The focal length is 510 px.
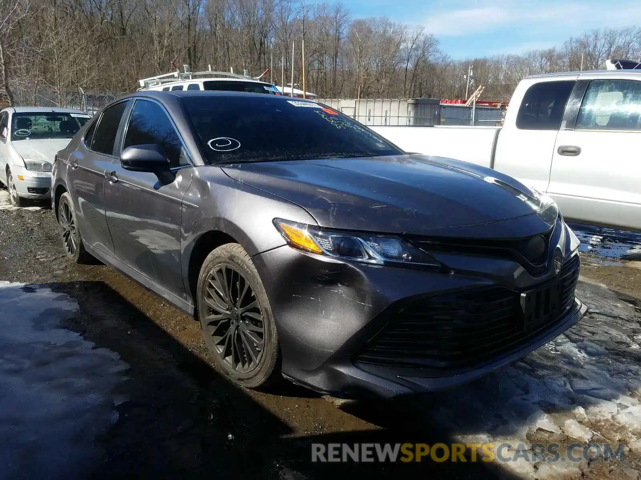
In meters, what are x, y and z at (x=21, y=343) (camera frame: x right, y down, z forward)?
(-1.94, 0.67, 3.29)

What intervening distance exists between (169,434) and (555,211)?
7.61 feet

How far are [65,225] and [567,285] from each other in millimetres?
4510

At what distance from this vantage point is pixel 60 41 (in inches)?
696

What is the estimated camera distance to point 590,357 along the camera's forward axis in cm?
313

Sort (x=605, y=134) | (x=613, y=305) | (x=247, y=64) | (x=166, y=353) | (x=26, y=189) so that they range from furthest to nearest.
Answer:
1. (x=247, y=64)
2. (x=26, y=189)
3. (x=605, y=134)
4. (x=613, y=305)
5. (x=166, y=353)

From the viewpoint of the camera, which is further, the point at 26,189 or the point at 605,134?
the point at 26,189

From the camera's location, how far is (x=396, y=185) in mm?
2539

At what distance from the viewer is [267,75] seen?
6244 cm

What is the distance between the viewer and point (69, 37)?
19109 mm

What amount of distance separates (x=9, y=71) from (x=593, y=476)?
18.1 metres

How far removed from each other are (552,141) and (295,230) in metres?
4.05

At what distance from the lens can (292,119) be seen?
354cm

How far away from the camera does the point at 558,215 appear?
2801mm

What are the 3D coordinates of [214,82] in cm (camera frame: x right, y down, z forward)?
(-273, -409, 1316)

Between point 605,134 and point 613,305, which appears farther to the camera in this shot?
point 605,134

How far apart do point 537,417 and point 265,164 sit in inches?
76.4

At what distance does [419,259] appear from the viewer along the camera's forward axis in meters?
2.09

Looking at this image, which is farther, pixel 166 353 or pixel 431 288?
pixel 166 353

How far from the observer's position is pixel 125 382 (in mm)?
2836

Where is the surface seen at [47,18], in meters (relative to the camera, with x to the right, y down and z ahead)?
(-9.48, -7.71, 17.64)

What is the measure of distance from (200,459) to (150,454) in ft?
0.74

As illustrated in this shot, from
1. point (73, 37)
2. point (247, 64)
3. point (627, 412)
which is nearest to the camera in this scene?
point (627, 412)
